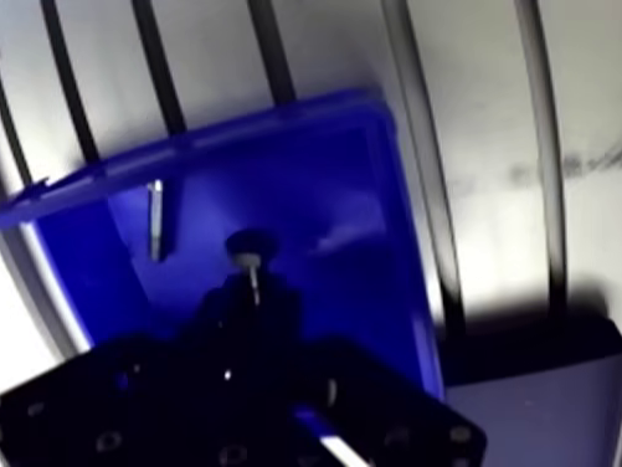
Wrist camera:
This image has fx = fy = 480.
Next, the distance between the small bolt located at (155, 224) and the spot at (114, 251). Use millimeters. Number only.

33

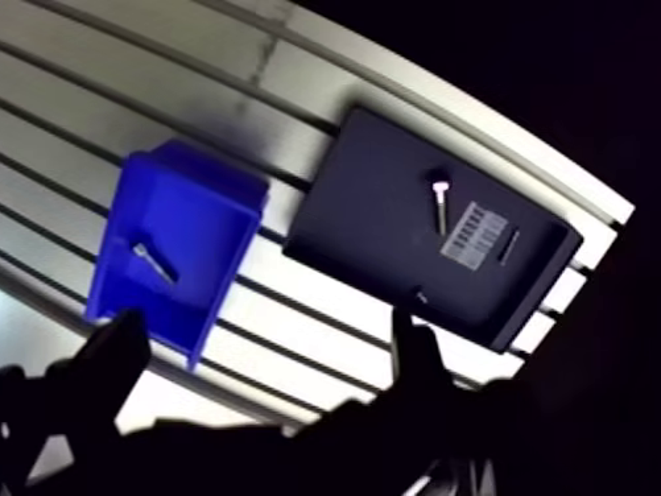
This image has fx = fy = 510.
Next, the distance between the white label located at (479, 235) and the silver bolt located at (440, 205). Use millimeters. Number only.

47

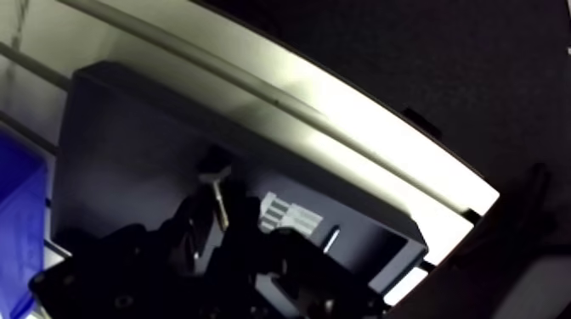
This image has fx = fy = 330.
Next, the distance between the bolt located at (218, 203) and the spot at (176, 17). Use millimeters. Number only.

99

